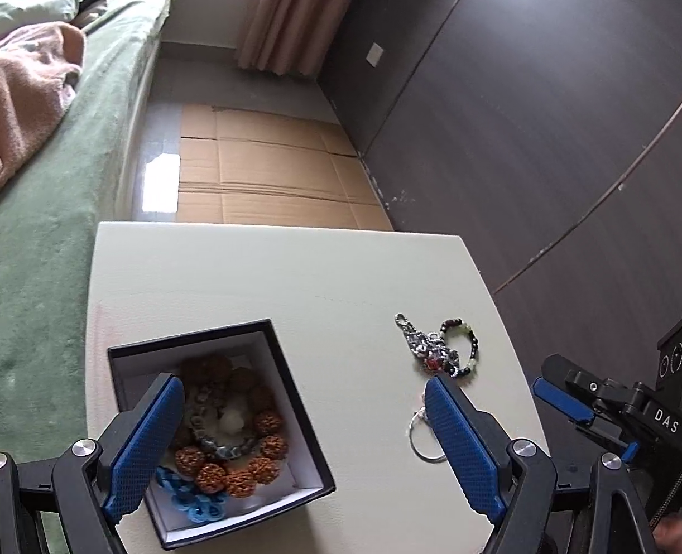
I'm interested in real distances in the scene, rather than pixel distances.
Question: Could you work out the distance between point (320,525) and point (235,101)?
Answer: roughly 140.8 cm

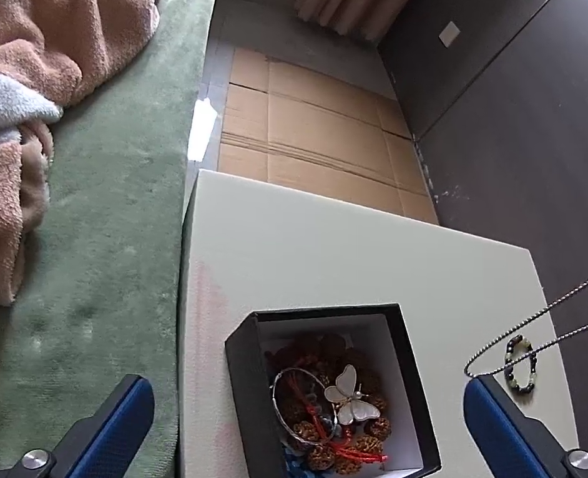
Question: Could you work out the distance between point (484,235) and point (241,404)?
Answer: roughly 92.2 cm

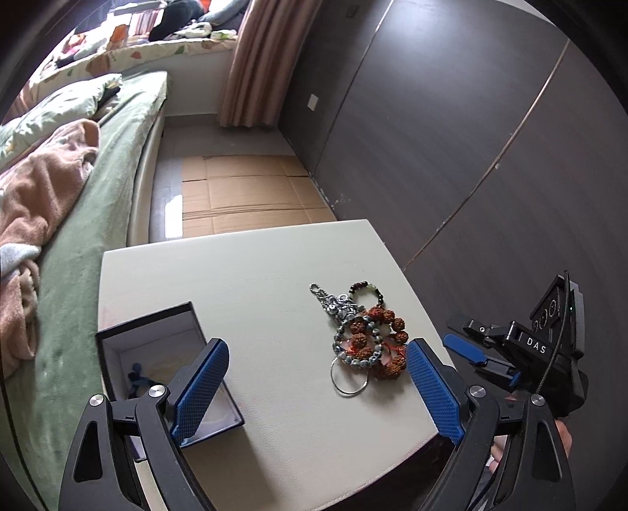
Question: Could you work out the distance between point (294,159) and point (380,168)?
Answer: roughly 69.0 cm

